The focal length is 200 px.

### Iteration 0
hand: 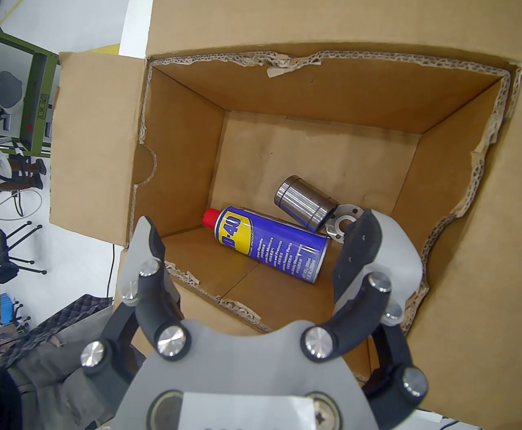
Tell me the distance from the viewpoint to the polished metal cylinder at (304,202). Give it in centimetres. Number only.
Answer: 23.6
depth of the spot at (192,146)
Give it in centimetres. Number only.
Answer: 28.9
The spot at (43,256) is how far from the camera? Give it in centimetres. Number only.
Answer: 213.5
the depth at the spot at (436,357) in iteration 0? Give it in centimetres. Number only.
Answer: 11.6
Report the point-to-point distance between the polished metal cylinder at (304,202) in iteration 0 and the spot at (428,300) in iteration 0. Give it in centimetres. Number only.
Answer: 14.6

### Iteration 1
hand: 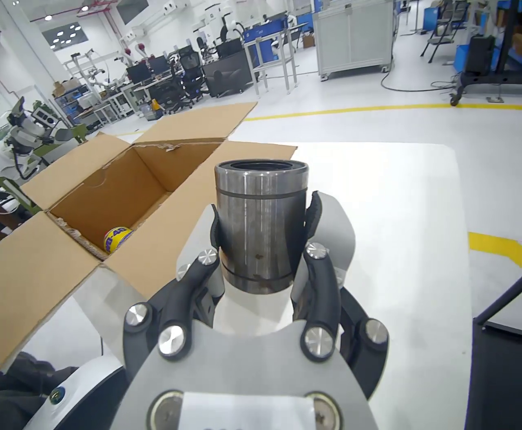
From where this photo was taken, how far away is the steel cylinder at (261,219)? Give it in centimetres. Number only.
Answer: 9.6
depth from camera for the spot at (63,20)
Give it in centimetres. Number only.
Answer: 457.3
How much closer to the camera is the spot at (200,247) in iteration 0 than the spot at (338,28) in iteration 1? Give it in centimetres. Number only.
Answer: 216.3

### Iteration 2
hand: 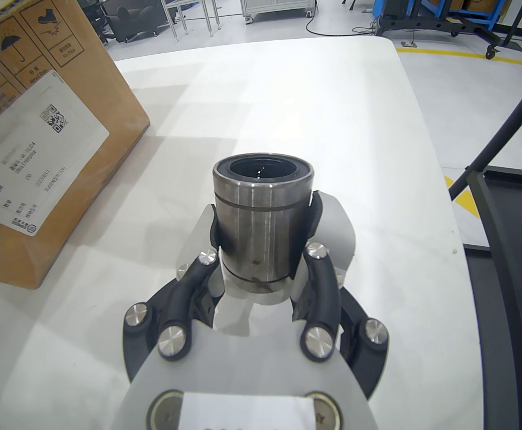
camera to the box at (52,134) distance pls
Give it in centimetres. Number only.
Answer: 16.3

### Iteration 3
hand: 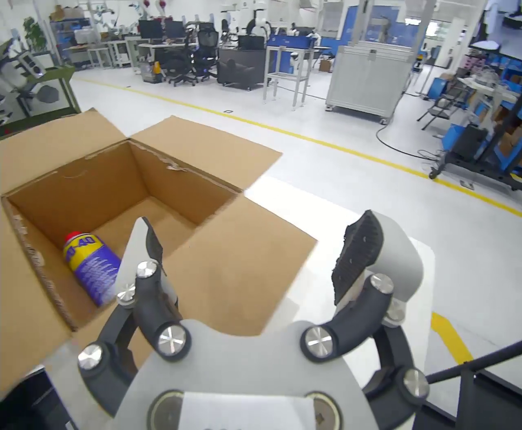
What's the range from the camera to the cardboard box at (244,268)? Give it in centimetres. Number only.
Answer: 19.9
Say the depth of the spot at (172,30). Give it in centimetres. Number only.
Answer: 380.5
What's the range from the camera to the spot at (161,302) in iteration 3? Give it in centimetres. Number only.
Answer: 7.2

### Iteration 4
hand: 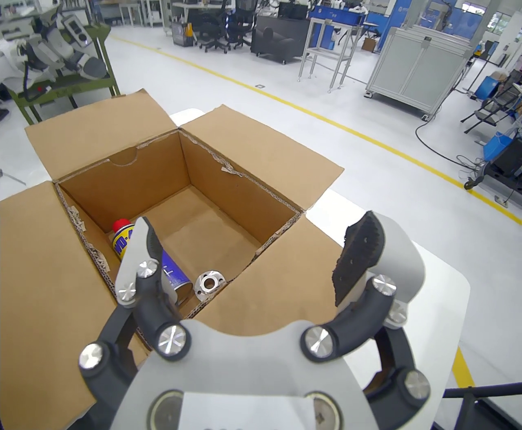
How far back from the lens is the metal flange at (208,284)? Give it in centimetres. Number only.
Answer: 33.8
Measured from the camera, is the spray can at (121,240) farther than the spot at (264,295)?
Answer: Yes
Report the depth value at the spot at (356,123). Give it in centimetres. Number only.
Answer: 223.8

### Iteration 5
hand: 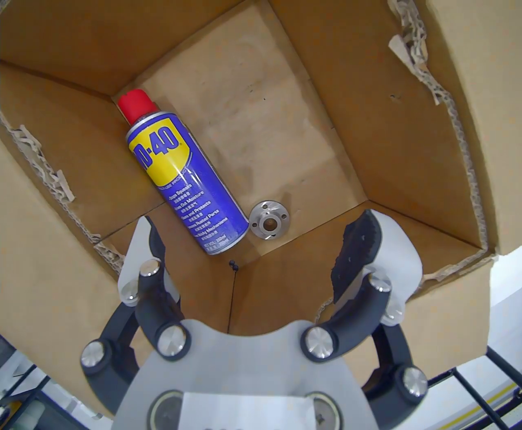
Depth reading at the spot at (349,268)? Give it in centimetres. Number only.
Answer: 8.5
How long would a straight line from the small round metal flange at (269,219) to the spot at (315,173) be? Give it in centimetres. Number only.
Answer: 8.7
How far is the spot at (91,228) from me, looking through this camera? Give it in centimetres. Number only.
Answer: 12.4
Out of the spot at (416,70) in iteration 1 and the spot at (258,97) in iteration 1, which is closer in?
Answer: spot at (416,70) in iteration 1
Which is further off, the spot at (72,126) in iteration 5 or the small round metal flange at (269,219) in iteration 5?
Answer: small round metal flange at (269,219) in iteration 5
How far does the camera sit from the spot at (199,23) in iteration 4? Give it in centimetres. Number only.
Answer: 363.4
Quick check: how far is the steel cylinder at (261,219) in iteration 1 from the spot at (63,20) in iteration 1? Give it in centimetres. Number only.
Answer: 867.6
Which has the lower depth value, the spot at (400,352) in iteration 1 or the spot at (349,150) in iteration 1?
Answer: spot at (400,352) in iteration 1
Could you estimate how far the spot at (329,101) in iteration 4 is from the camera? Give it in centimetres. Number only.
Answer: 259.9
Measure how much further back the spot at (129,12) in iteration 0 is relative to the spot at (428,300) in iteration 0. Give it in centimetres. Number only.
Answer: 30.9
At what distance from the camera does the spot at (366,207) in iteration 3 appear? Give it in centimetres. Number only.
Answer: 144.7
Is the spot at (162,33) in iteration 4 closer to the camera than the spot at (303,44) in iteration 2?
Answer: No
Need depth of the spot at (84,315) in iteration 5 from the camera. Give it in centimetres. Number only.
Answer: 13.0
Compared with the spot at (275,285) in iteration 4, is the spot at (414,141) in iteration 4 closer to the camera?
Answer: No
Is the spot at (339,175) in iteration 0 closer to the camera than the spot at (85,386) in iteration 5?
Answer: No
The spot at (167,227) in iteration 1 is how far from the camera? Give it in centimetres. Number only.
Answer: 20.3
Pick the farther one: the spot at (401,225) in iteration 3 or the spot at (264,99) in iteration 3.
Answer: spot at (264,99) in iteration 3
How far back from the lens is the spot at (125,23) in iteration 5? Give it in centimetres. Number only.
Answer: 14.9
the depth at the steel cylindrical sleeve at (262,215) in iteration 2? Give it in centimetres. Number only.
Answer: 9.0
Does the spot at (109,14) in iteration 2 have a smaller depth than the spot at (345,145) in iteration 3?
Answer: No
